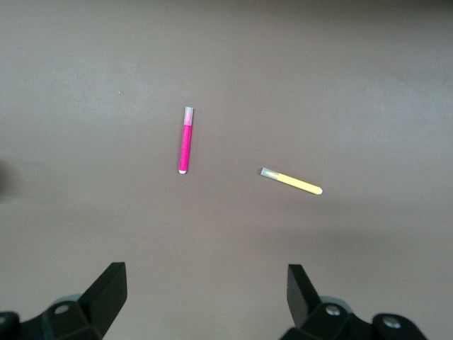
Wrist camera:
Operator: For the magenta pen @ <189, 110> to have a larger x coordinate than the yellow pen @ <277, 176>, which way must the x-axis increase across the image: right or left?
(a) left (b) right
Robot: a
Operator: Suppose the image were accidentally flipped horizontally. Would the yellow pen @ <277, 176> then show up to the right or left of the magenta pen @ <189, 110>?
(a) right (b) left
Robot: b
